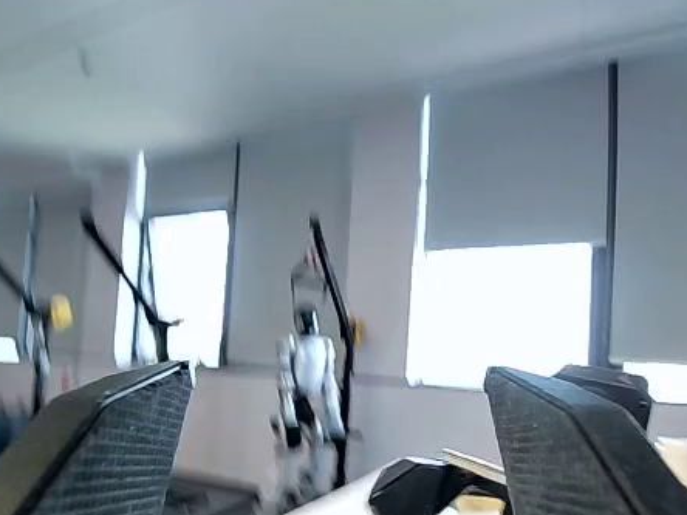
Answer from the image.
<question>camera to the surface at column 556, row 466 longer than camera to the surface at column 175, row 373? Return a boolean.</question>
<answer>false</answer>
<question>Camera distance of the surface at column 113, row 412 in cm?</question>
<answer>6.5</answer>
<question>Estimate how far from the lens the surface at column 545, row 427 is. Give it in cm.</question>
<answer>7.1</answer>
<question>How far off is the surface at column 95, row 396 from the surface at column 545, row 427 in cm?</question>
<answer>6.8</answer>
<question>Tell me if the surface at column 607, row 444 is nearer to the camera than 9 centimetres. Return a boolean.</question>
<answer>true</answer>
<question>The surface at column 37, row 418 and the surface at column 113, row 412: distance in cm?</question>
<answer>1.0</answer>
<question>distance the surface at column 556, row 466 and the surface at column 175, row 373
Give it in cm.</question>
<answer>6.8</answer>
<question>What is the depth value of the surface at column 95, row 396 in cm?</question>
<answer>6.6</answer>
